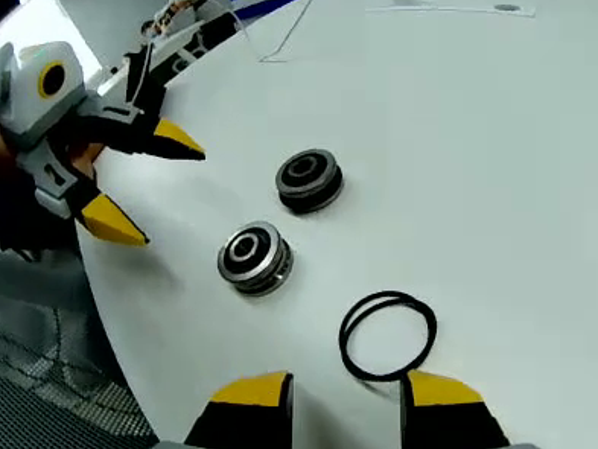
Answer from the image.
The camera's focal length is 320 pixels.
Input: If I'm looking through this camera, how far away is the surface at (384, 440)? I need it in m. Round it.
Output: 0.11 metres, roughly.
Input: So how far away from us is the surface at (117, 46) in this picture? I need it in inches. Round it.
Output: The surface at (117, 46) sits about 123 inches away.
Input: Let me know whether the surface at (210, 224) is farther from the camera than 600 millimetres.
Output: no
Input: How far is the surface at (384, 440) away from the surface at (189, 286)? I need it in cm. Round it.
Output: The distance is about 16 centimetres.
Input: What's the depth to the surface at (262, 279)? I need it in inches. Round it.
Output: It's 7 inches away.
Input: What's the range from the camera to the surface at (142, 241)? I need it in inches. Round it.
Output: The camera is 7 inches from the surface at (142, 241).
